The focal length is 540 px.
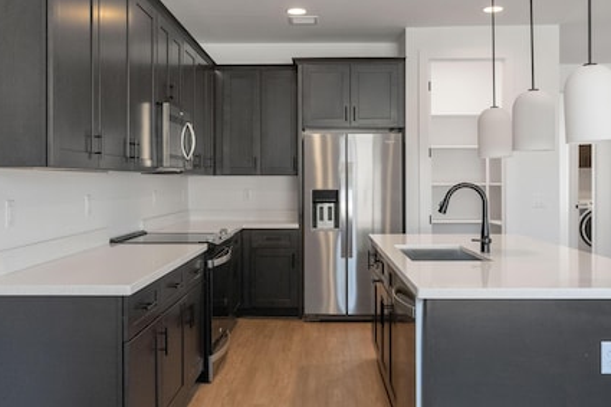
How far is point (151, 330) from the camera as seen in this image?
7.87 feet

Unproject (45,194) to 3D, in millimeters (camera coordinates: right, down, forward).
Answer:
(-1316, -44, 2735)

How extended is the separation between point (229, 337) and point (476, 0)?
3.10m

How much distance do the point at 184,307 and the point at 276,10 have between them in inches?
101

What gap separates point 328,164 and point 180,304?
2.36 m

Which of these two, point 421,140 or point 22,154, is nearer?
point 22,154

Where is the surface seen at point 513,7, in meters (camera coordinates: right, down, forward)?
(1.64, -1.54, 4.24)

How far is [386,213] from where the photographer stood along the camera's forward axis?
487cm

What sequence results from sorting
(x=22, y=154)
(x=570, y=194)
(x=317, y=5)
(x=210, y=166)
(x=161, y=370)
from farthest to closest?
(x=570, y=194) → (x=210, y=166) → (x=317, y=5) → (x=161, y=370) → (x=22, y=154)

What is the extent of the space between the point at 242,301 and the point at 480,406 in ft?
10.6

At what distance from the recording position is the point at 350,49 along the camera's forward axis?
5405 millimetres

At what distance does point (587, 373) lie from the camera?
206cm

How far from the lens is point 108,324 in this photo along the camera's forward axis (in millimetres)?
2101

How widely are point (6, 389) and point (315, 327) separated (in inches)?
118

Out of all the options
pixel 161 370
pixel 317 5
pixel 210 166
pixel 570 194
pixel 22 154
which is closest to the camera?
pixel 22 154

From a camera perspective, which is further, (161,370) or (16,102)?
(161,370)

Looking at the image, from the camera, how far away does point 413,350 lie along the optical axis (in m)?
2.18

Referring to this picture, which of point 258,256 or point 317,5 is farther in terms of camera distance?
point 258,256

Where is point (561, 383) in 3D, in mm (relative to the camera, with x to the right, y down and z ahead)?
(960, 673, 2066)

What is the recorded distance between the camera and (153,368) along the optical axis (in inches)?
95.8

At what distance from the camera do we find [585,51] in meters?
5.80

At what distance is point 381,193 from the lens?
15.9 ft

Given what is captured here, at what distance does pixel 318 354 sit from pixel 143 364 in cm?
197
